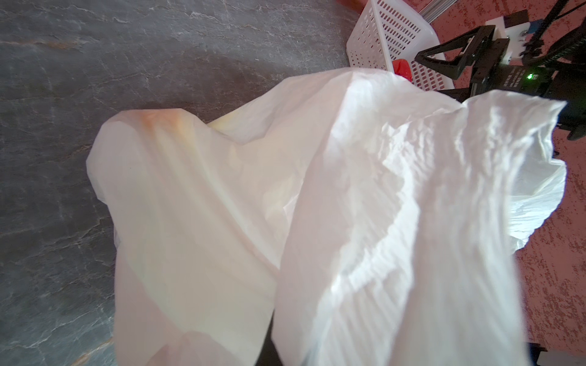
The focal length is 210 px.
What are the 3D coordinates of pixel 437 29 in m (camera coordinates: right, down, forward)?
(0.444, -0.428, 0.621)

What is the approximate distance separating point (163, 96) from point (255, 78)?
0.447 feet

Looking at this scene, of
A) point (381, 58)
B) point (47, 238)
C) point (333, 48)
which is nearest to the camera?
point (47, 238)

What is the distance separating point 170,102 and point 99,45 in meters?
0.084

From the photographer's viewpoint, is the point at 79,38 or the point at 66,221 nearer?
the point at 66,221

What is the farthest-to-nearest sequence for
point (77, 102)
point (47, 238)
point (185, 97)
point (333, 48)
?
point (333, 48), point (185, 97), point (77, 102), point (47, 238)

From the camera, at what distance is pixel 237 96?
300mm

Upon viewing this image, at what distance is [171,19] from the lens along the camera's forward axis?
0.899 ft

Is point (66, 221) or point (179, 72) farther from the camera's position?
point (179, 72)

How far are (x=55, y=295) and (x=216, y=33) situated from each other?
334 millimetres

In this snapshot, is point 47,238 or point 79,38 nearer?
point 47,238

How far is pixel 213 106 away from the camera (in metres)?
0.277

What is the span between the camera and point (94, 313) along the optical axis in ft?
0.581

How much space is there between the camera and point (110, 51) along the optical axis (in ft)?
0.749

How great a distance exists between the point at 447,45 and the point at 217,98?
34.0 centimetres

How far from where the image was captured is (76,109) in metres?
0.202

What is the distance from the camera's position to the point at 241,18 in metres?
0.338

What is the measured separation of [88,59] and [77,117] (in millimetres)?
63

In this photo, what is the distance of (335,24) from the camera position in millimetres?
481

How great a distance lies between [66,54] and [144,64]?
6.6 centimetres

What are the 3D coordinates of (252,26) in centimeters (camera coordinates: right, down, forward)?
(-6.5, -24.4, 34.6)

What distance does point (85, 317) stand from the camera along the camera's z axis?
0.174 meters

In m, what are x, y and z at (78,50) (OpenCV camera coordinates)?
(-0.220, -0.127, 0.213)
